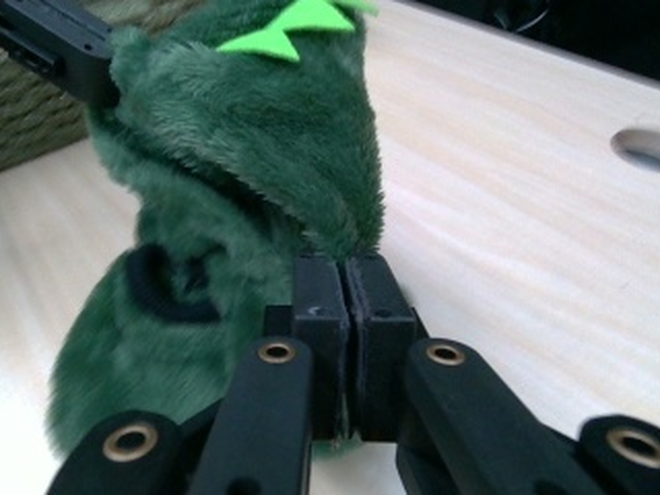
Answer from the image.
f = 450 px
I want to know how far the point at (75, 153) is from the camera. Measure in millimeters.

Close to 318 millimeters.

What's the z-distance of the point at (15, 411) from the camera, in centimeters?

Approximately 19.1 centimeters.

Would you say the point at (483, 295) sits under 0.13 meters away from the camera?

no

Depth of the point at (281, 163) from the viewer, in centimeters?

About 10.9 centimeters from the camera.

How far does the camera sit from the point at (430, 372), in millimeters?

67 millimeters, roughly.

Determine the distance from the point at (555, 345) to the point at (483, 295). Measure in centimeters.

Around 3.9 centimeters.

